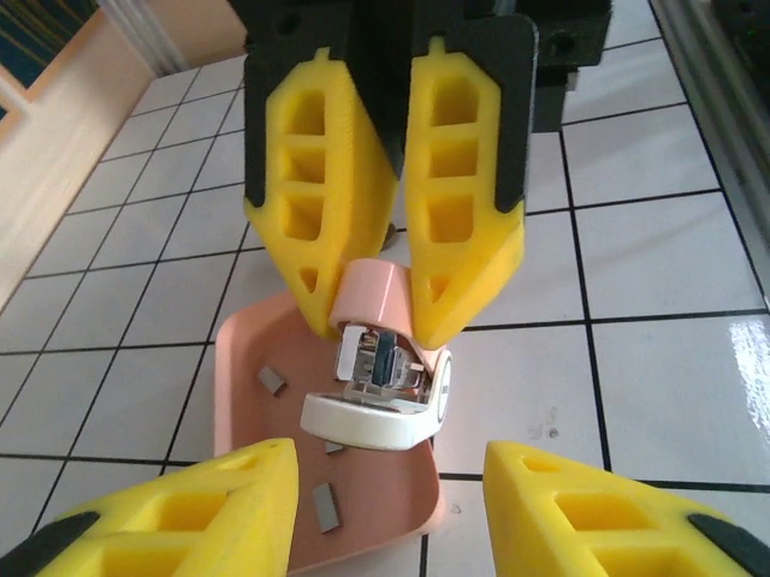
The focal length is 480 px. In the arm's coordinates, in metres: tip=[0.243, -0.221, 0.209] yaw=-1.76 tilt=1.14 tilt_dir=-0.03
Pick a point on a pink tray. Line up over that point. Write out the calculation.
Pink tray: at (386, 492)
Going straight down, the gripper lands: below the picture
Offset right in the picture ≈ -0.067 m
Offset up in the picture ≈ 0.047 m
Picture right, in the arm's axes = (cos(yaw), sin(yaw)) = (cos(-1.76), sin(-1.76)) = (-0.188, -0.982)
Picture up, in the arm's axes = (-sin(yaw), cos(yaw)) = (0.982, -0.188)
Move = offset right · picture right + offset up · picture up = -0.067 · (-0.188, -0.982) + 0.047 · (0.982, -0.188) = (0.059, 0.057) m
New position = tip + move = (0.243, -0.221) + (0.059, 0.057) = (0.302, -0.164) m
Length of the move = √(0.059² + 0.057²) = 0.082 m
Already lined up (within 0.02 m)? 0.082 ≥ 0.02, so no
